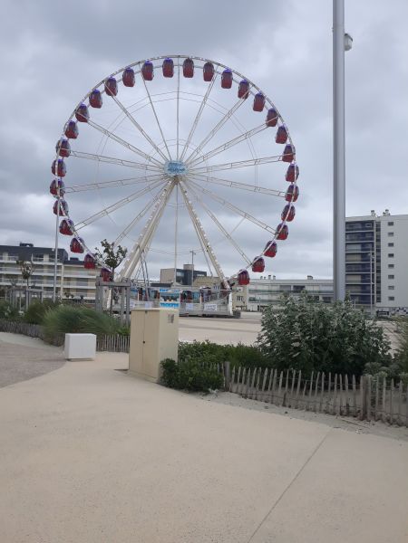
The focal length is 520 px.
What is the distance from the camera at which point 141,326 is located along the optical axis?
10.0m

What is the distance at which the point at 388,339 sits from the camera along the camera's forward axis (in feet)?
29.8

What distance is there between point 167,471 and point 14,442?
68.3 inches

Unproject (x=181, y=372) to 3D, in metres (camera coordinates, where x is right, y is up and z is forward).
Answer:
(-0.37, -1.68, 8.62)

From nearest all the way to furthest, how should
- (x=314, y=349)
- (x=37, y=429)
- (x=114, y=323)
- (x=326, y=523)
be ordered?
1. (x=326, y=523)
2. (x=37, y=429)
3. (x=314, y=349)
4. (x=114, y=323)

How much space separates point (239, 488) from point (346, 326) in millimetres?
5107

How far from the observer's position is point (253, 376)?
26.5 ft

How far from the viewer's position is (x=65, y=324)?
16625 mm

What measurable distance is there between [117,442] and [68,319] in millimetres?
11933

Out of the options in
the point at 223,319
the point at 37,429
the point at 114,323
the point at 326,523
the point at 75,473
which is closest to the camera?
the point at 326,523

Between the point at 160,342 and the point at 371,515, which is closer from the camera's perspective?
the point at 371,515

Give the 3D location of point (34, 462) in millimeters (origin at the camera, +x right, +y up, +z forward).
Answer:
(-1526, -1713, 4648)

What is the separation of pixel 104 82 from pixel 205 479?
30.8 meters

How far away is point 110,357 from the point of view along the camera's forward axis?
43.5ft

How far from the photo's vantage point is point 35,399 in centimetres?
742

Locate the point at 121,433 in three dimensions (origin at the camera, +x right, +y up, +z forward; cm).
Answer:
(-90, -177, 568)

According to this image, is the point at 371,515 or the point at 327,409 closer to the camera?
the point at 371,515

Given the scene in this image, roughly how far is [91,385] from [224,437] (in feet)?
12.4

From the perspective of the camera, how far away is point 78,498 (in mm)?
3879

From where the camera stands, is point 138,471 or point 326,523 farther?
point 138,471

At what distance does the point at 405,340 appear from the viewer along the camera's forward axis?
312 inches

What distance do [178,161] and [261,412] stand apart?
29.2 meters

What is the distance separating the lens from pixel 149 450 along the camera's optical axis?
16.7 ft
